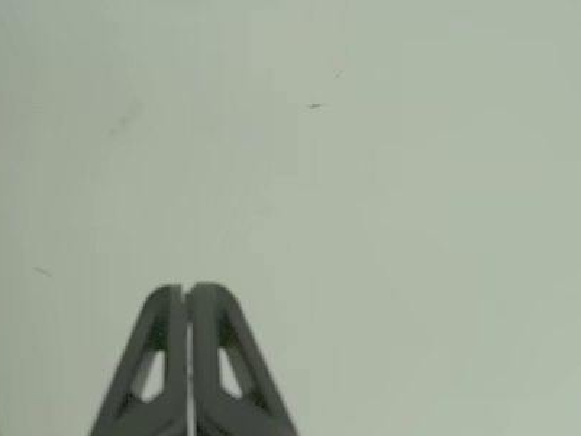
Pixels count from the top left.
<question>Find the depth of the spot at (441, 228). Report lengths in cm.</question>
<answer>66.2 cm.</answer>
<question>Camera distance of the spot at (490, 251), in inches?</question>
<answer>26.6 in.</answer>
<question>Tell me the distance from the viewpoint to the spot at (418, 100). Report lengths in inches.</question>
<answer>23.8 in.</answer>
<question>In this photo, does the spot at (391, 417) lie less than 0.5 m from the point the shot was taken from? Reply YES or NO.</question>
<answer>NO.</answer>
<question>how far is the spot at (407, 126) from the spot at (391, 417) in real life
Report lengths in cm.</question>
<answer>32.3 cm.</answer>
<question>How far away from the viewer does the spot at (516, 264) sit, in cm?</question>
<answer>68.5 cm.</answer>
